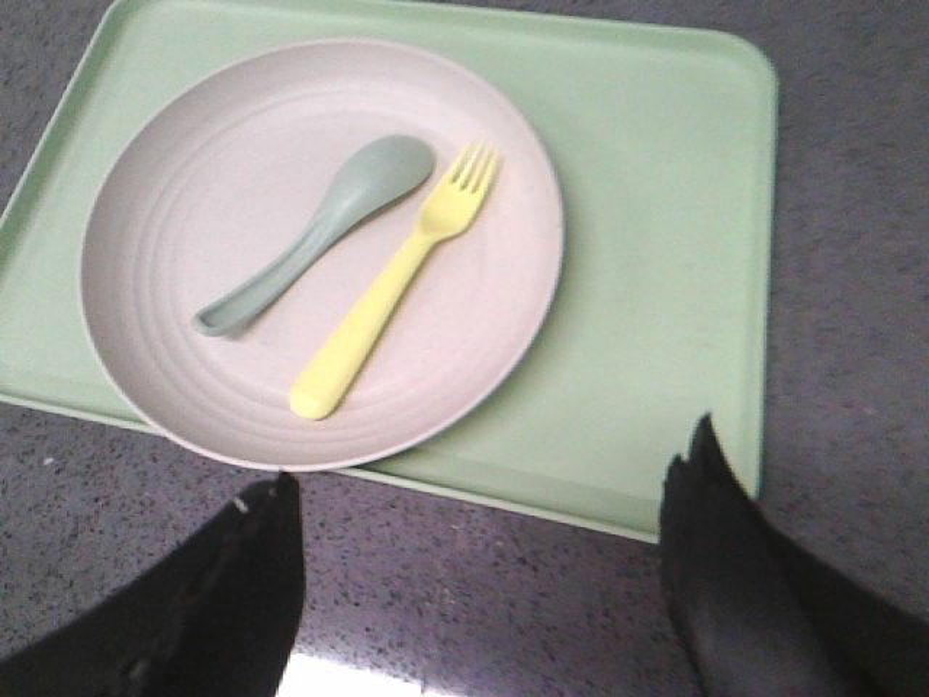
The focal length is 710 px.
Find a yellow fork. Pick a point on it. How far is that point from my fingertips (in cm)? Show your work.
Where the fingertips would meet: at (478, 527), depth ≈ 11.7 cm
Yellow fork: at (450, 209), depth ≈ 35.6 cm
Ahead = object depth - fingertip depth = 35.6 - 11.7 = 23.9 cm
Right of the fingertips ≈ -0.8 cm
Down from the fingertips ≈ -9.3 cm
Straight-line distance = √(ahead² + right² + down²) = √(23.9² + (-0.8)² + (-9.3)²) = 25.7 cm
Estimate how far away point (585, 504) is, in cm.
30.3
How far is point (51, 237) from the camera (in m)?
0.382
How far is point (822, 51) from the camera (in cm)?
38.7
